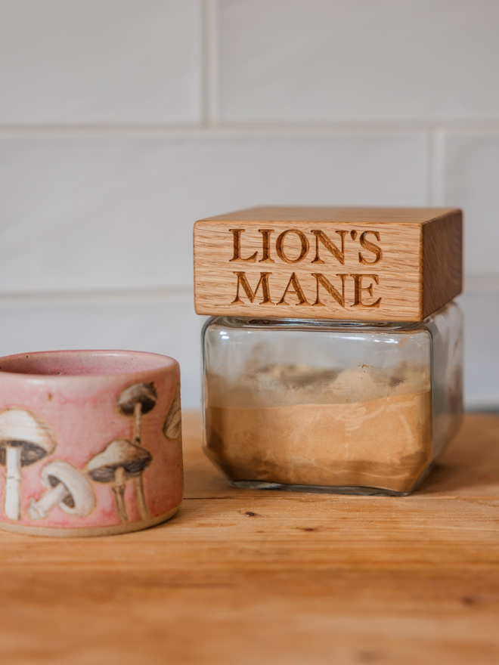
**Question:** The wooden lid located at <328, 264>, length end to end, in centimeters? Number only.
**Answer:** 11.4

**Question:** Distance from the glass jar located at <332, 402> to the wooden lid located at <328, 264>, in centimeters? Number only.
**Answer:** 6.1

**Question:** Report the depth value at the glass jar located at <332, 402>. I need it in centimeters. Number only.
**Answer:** 51.9

